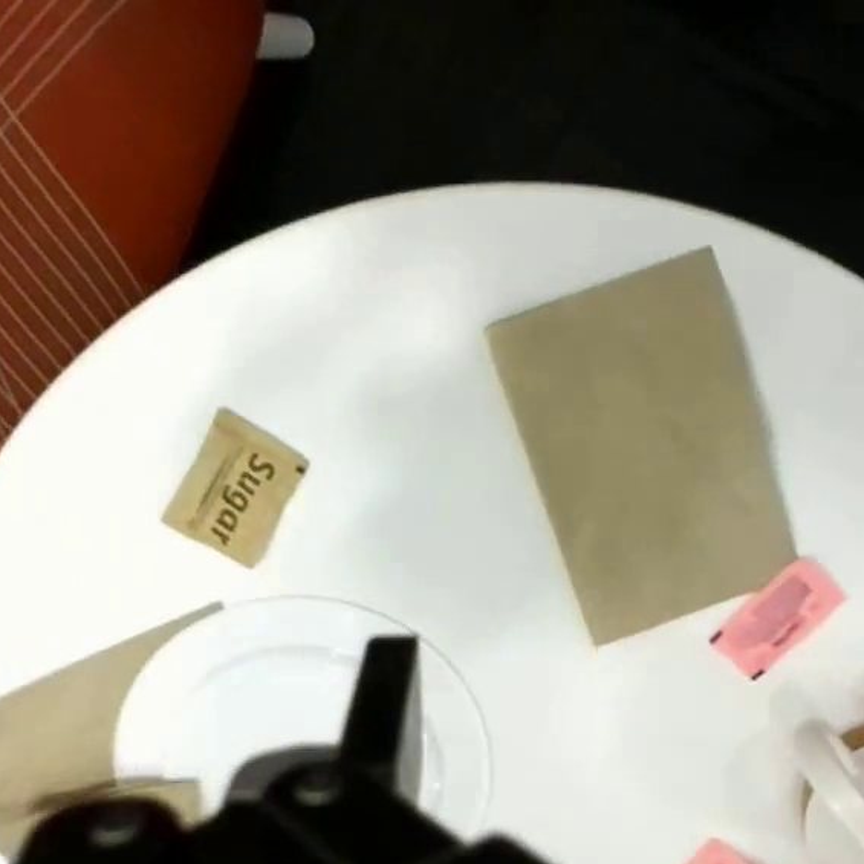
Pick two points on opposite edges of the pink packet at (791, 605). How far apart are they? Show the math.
True size ~ 6.2 cm
Opposite edges: (730, 659), (827, 575)
Size in pixels = sqrt((827 - 730)**2 + (659 - 575)**2) = 128 px
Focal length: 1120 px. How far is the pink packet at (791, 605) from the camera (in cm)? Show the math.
Distance from the camera = focal length * true size / size in pixels = 1120 * 6.2 / 128 = 54.2 cm
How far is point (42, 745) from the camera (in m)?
0.56
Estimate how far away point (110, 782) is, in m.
0.57
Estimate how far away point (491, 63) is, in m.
1.13
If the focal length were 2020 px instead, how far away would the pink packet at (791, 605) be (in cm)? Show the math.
Distance from the camera = focal length * true size / size in pixels = 2020 * 6.2 / 128 = 97.8 cm
